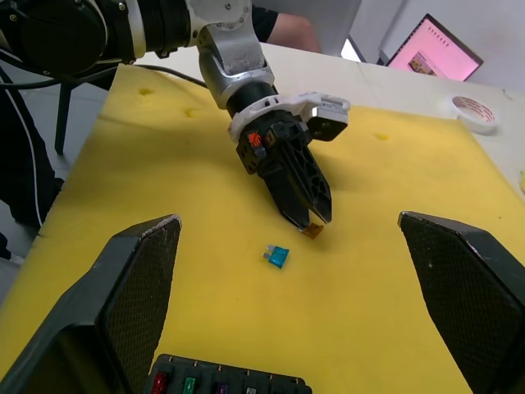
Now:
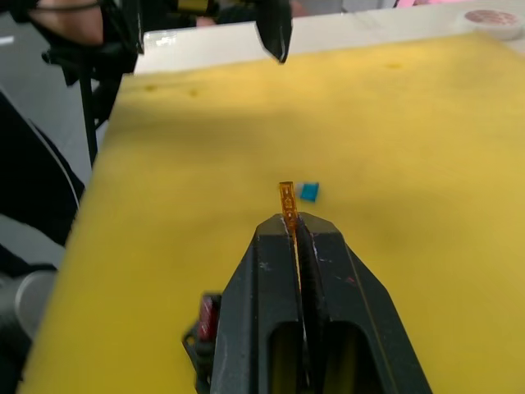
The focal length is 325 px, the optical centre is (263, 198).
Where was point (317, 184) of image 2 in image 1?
[287, 250]
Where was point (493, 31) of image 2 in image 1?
[471, 122]
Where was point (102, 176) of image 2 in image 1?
[76, 185]
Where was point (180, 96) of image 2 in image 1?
[174, 112]
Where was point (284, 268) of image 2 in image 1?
on the gripper
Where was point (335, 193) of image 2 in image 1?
[300, 263]
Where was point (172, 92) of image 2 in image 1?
[167, 104]
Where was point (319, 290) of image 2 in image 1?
on the gripper
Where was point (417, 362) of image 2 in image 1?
on the gripper
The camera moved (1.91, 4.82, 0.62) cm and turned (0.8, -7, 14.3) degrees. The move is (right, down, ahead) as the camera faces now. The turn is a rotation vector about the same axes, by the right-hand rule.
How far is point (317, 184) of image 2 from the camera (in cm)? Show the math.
Same point in image 1: (287, 250)
Lens distortion: small
With the camera's turn undone = (287, 250) rotated by (-0.8, 7, -14.3) degrees = (340, 243)
Parallax in y = 243 - 184 = 59 px
Pixels from centre = 243 - 198 = 45 px
Depth = (focal length * move down - pixels from centre * move ahead) / parallax = (325 * 4.82 - 45 * 0.62) / 59 = (1566.5 - 27.9) / 59 = 1538.6 / 59 = 26.1 cm
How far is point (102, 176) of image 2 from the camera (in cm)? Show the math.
Same point in image 1: (76, 185)
Lens distortion: small
With the camera's turn undone = (76, 185) rotated by (-0.8, 7, -14.3) degrees = (128, 229)
Parallax in y = 229 - 176 = 53 px
Pixels from centre = 229 - 198 = 31 px
Depth = (focal length * move down - pixels from centre * move ahead) / parallax = (325 * 4.82 - 31 * 0.62) / 53 = (1566.5 - 19.22) / 53 = 1547.28 / 53 = 29.2 cm
